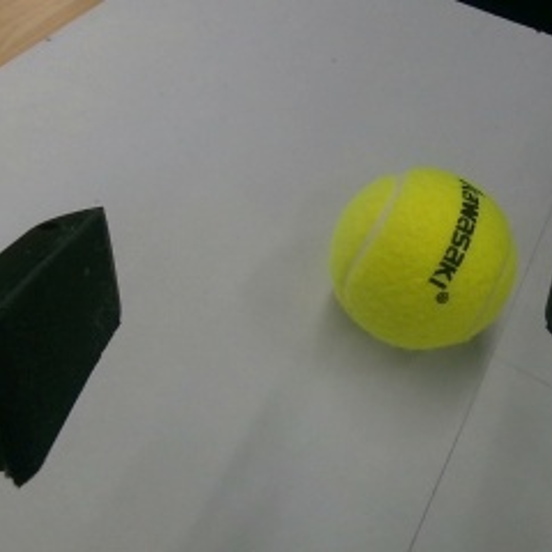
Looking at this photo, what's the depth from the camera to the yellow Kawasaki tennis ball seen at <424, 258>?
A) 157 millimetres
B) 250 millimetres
A
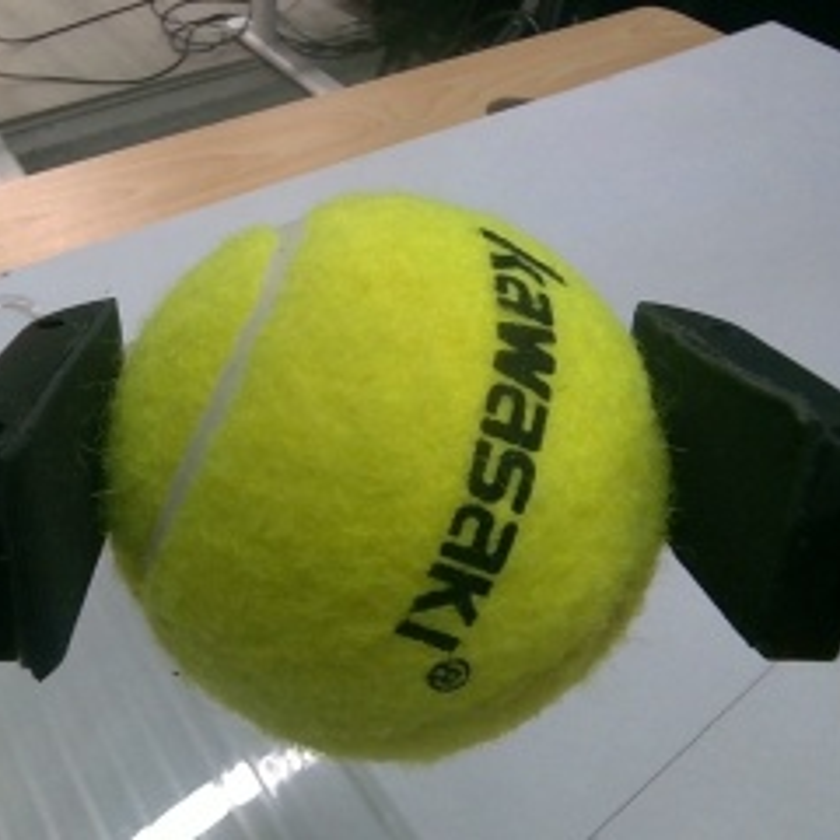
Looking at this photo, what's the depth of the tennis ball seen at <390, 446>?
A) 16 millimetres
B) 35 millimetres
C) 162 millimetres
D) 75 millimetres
D
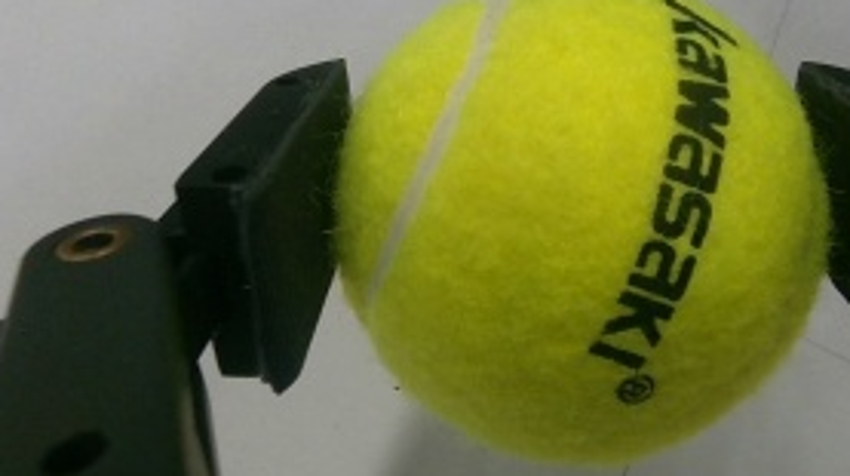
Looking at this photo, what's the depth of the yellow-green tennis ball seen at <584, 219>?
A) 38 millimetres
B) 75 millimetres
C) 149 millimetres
B
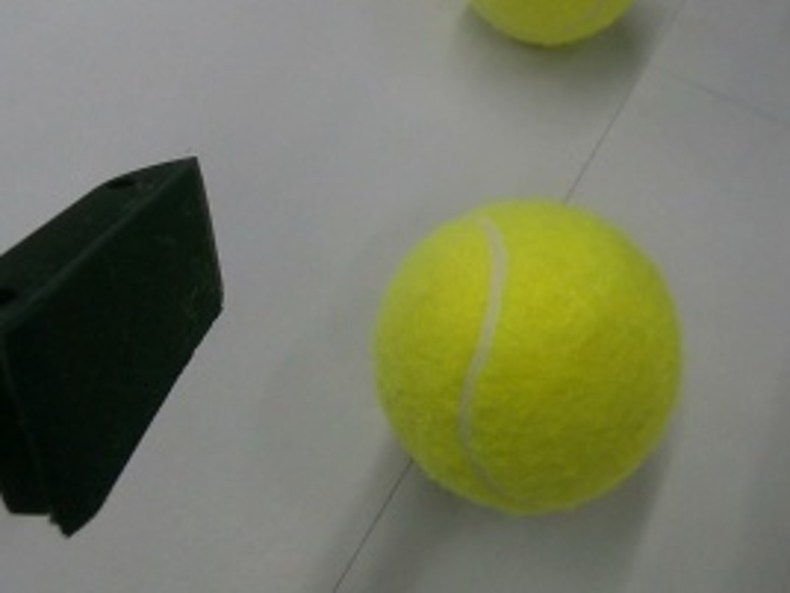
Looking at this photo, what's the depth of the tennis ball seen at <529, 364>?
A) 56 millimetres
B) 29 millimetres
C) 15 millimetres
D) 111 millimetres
D
